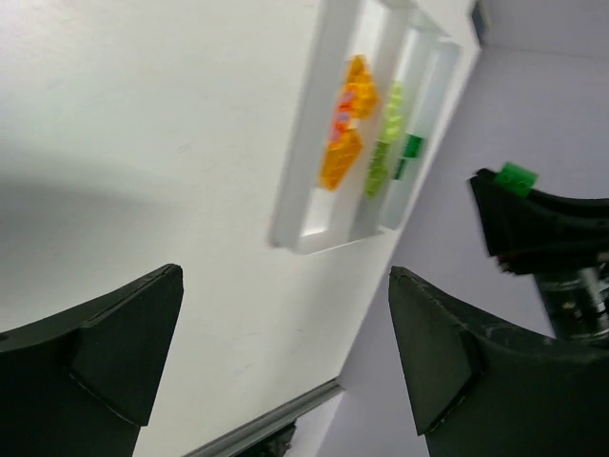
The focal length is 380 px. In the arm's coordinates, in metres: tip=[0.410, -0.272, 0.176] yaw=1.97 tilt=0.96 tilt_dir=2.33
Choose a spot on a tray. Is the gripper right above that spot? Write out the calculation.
Tray: pixel (309, 143)
Where the gripper would land: (91, 176)
Error right in the image ≈ 0.184 m
Error up in the image ≈ -0.028 m (measured in the arm's xy plane; from this camera angle, the point appears above the landing spot)
Image right, in the arm's axes = (cos(yaw), sin(yaw)) = (cos(1.97), sin(1.97)) = (-0.389, 0.921)
Image up, in the arm's axes = (-sin(yaw), cos(yaw)) = (-0.921, -0.389)
Move = error right × image right + error up × image up = 0.184 × (-0.389, 0.921) + (-0.028) × (-0.921, -0.389) = (-0.046, 0.180) m
New position = tip + move = (0.410, -0.272) + (-0.046, 0.180) = (0.364, -0.092) m
Length of the move = √((-0.046)² + 0.180²) = 0.186 m
Lined up (within 0.02 m)? 0.186 ≥ 0.02, so no
